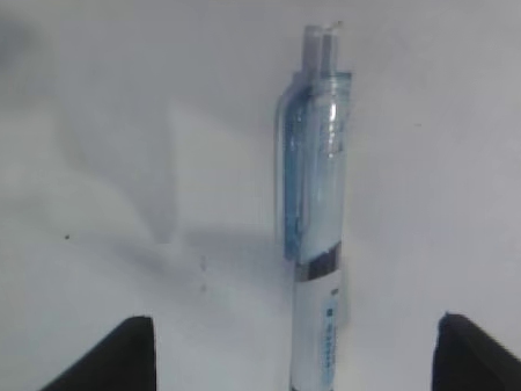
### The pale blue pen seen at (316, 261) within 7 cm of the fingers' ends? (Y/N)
Y

